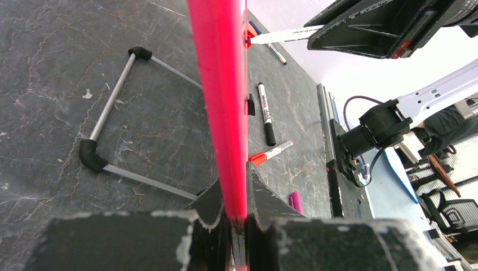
fingers to the marker @ (268,121) how far
Answer:
24.6 centimetres
